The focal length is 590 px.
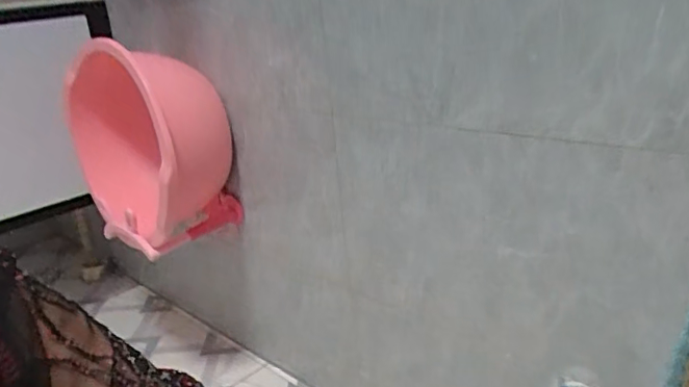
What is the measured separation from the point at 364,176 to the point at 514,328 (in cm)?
27.4

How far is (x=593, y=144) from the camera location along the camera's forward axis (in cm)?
58.5

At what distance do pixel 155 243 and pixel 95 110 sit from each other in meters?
0.249

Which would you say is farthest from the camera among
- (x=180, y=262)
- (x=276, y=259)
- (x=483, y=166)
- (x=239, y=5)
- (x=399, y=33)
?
(x=180, y=262)

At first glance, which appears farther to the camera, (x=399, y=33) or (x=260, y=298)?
(x=260, y=298)

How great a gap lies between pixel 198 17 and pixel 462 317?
0.608 metres

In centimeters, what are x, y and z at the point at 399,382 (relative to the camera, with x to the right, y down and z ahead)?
(8.8, 30.4, 94.1)

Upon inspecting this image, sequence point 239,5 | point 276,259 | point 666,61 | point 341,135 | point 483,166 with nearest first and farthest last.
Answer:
1. point 666,61
2. point 483,166
3. point 341,135
4. point 239,5
5. point 276,259

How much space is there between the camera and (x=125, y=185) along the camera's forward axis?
1.006 metres

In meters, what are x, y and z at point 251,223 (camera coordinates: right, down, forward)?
(-0.166, 0.053, 1.045)

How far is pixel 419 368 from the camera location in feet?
2.952

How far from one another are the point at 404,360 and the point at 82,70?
0.698 meters

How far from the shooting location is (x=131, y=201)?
100.9cm

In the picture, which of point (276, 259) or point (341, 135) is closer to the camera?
point (341, 135)

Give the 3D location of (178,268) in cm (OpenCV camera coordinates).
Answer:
(-33.2, 15.1, 117.0)

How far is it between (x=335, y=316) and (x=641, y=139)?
0.593 metres

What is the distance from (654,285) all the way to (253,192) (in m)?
0.638

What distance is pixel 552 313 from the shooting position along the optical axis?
68.2 cm

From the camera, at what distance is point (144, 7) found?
3.212 ft

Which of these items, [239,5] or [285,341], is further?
[285,341]

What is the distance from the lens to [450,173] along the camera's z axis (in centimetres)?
70.1

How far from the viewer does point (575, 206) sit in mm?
625

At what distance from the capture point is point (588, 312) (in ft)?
2.116
